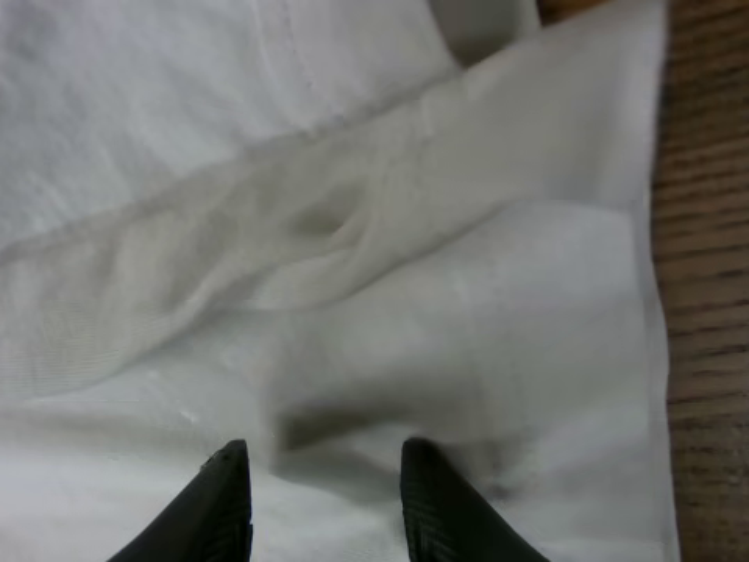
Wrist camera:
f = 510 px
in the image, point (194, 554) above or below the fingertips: below
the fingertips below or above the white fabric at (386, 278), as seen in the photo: below
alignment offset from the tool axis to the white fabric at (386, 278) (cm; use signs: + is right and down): (1, -4)
